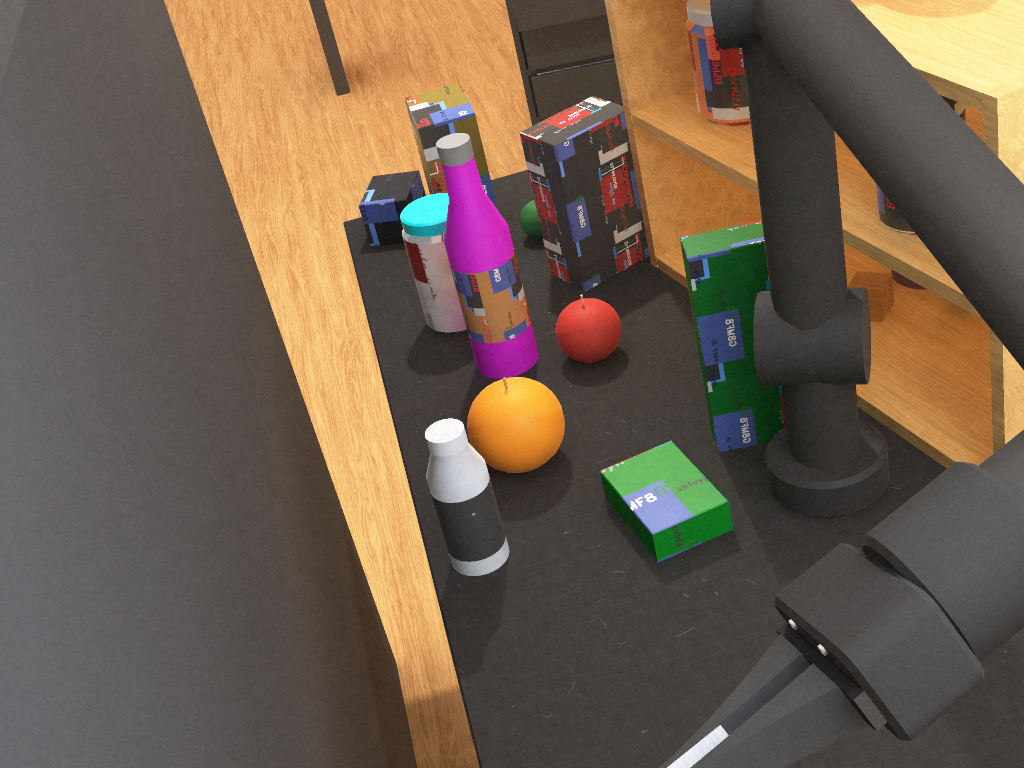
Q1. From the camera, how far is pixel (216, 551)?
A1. 87.2 cm

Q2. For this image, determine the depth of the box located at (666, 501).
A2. 109.8 cm

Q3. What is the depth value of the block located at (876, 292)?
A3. 125.1 cm

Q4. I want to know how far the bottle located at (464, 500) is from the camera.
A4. 107.6 cm

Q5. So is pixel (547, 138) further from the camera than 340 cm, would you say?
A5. no

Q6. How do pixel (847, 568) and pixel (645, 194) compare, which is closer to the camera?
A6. pixel (847, 568)

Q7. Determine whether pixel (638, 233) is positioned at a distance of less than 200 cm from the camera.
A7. yes

